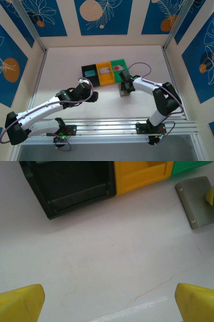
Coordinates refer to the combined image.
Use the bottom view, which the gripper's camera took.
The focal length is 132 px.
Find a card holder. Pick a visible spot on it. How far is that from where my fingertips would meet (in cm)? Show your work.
Where the fingertips would meet: at (109, 290), depth ≈ 9.4 cm
Card holder: at (197, 201), depth ≈ 26.9 cm
Forward = object depth − fingertip depth = 26.9 − 9.4 = 17.5 cm
Right of the fingertips ≈ 18.5 cm
Down from the fingertips ≈ -11.7 cm
Straight-line distance = √(forward² + right² + down²) = √(17.5² + 18.5² + (-11.7)²) = 28.0 cm
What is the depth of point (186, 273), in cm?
25.9
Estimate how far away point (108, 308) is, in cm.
22.4
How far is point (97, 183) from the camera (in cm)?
25.0
